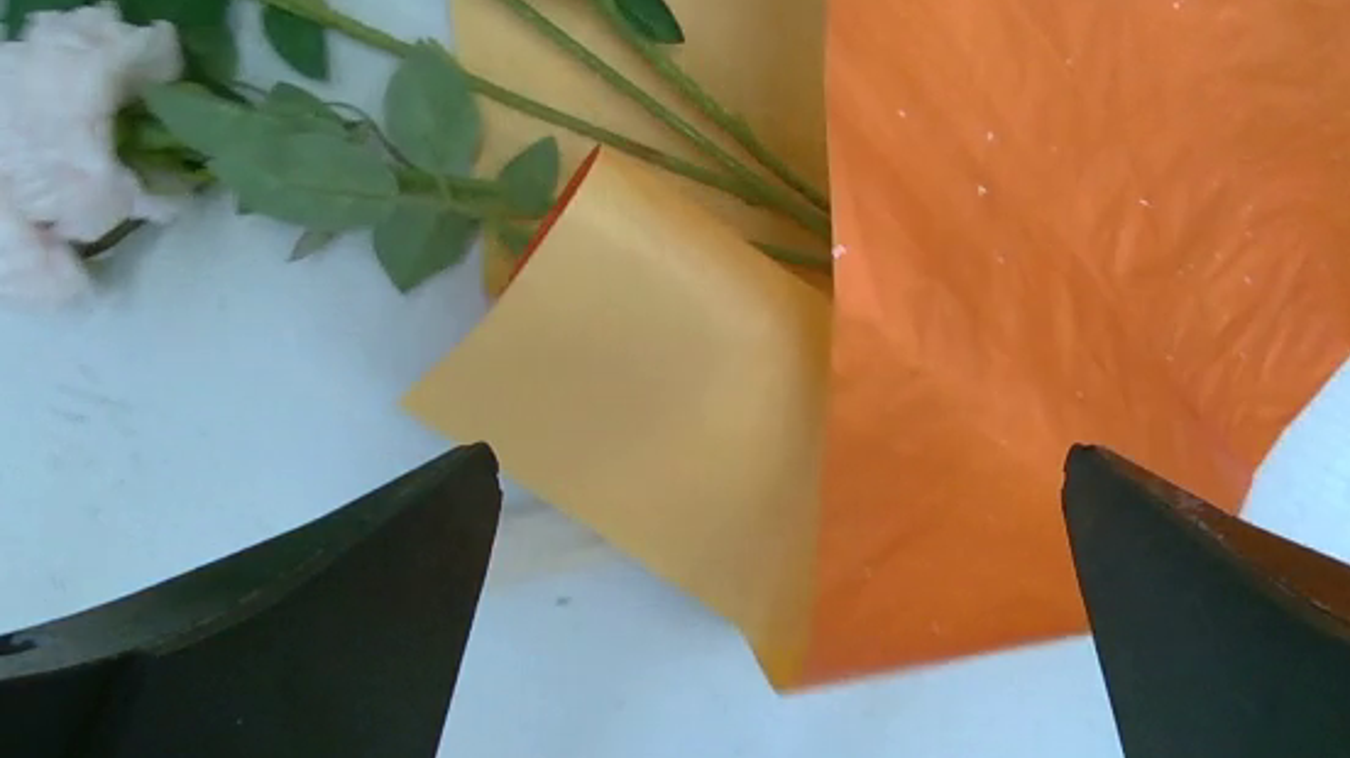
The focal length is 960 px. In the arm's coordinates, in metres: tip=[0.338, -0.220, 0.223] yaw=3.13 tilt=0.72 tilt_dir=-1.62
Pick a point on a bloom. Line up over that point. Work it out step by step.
Bloom: at (79, 62)
Spot straight below the gripper: (772, 340)
Error right in the picture ~ -0.208 m
Error up in the picture ~ 0.083 m
Picture right, in the arm's axes = (cos(yaw), sin(yaw)) = (cos(3.13), sin(3.13)) = (-1.000, 0.012)
Picture up, in the arm's axes = (-sin(yaw), cos(yaw)) = (-0.012, -1.000)
Move = error right * picture right + error up * picture up = -0.208 * (-1.000, 0.012) + 0.083 * (-0.012, -1.000) = (0.207, -0.085) m
Goal = tip + move = (0.338, -0.220) + (0.207, -0.085) = (0.545, -0.305) m
Distance to move = sqrt(0.207**2 + (-0.085)**2) = 0.224 m
Lined up already (within 0.02 m)? 0.224 >= 0.02, so no
